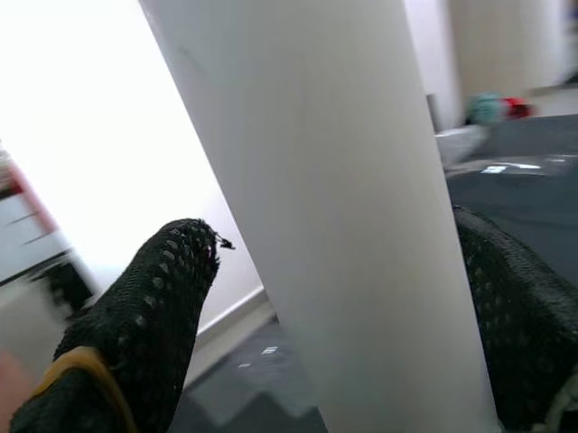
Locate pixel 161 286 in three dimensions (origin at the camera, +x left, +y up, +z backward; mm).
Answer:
(24, -14, -67)

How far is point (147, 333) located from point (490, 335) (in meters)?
0.06

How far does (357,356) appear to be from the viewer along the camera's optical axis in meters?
0.06

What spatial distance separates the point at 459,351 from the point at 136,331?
0.05 metres

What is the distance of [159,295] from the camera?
0.07m

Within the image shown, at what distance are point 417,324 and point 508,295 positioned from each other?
0.02 metres

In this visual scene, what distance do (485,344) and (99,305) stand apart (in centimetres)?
7.0

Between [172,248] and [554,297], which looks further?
[172,248]

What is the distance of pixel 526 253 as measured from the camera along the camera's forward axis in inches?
2.64

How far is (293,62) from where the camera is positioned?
4.5cm

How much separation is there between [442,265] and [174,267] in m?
0.05

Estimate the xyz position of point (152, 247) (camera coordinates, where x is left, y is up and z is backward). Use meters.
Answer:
(0.030, -0.008, -0.079)

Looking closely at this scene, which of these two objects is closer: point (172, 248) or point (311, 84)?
point (311, 84)

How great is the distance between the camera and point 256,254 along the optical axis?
0.197ft

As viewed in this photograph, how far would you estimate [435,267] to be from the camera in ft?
0.19

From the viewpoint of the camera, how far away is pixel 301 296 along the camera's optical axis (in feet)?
0.20

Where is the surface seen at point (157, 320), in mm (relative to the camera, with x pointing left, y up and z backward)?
(23, -19, -63)

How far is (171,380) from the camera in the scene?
0.214 feet

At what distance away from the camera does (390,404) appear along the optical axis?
0.06 meters

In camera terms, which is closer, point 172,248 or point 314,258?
point 314,258
